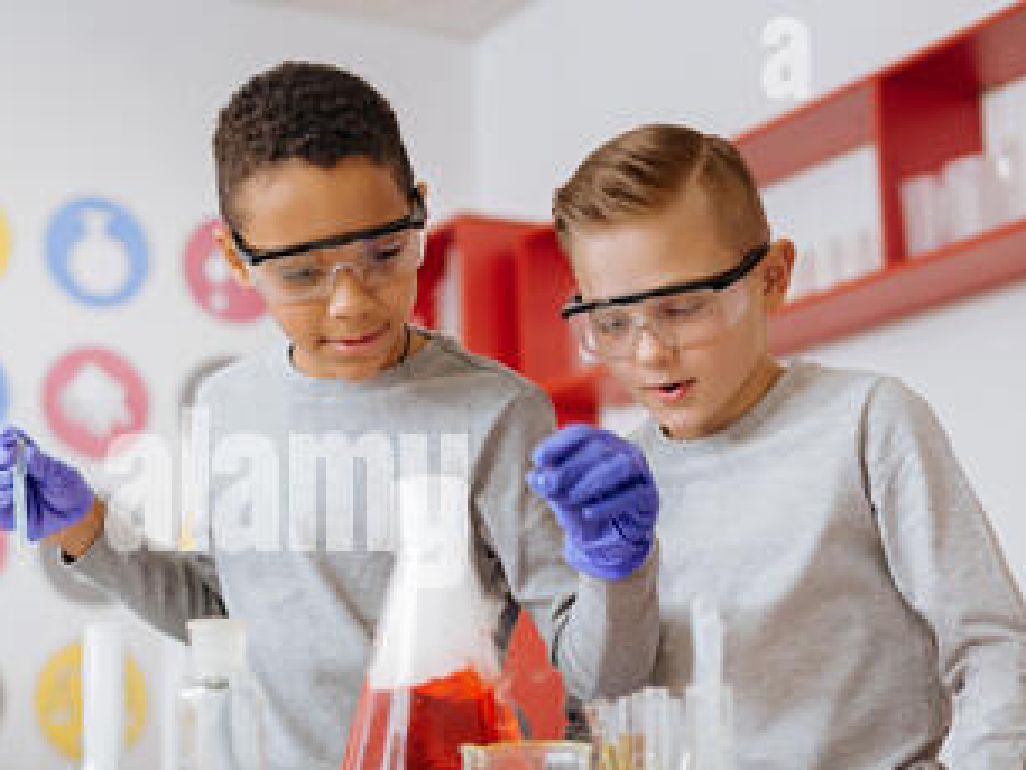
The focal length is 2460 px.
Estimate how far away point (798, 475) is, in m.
1.940
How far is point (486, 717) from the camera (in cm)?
155.6
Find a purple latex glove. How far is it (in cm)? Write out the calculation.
Position in the image: (597, 499)
Endpoints: (566, 428), (630, 573)
Span in the image = √((630 − 566)² + (573 − 428)²) = 158 px
Real span ≈ 10.4 cm
Distance from the camera = focal length × real span ÷ span in the image = 2460 × 10.4 ÷ 158 = 161.9 cm
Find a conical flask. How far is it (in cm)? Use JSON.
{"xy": [418, 717], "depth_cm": 154.6}
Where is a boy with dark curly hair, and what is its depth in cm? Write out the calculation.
Position in the image: (351, 428)
Endpoints: (237, 92), (580, 697)
Span in the image = √((580 − 237)² + (697 − 92)²) = 695 px
Real span ≈ 55.0 cm
Distance from the camera = focal length × real span ÷ span in the image = 2460 × 55.0 ÷ 695 = 194.7 cm
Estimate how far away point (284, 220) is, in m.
1.873
